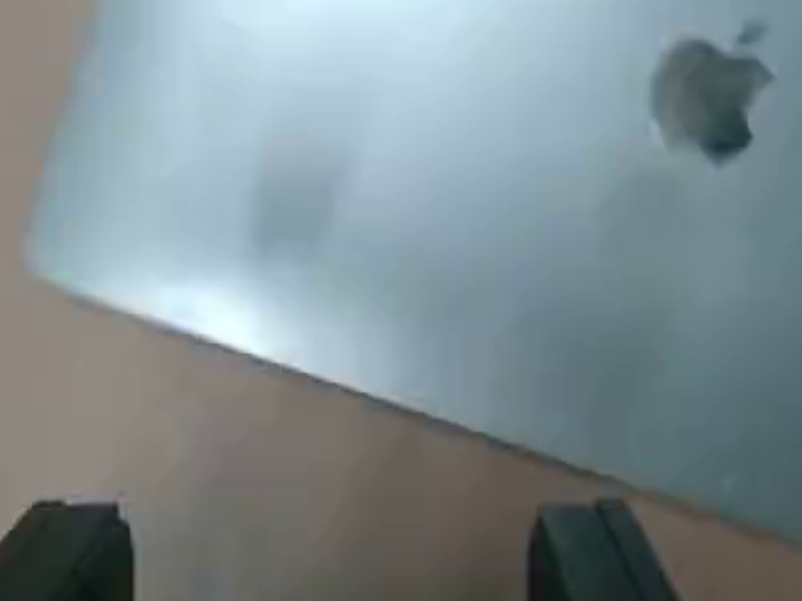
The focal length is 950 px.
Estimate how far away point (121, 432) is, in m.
0.267
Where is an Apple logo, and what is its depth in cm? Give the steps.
Location: (705, 87)
Endpoints: (703, 40), (722, 164)
Apparent span = √((722 - 703)² + (164 - 40)²) = 125 px
True span ≈ 3.3 cm
Depth = focal length × true span / apparent span = 950 × 3.3 / 125 = 25.1 cm
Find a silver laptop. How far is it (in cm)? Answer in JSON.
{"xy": [626, 62], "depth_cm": 24.5}
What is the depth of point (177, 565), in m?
0.274
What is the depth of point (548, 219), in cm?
25.3
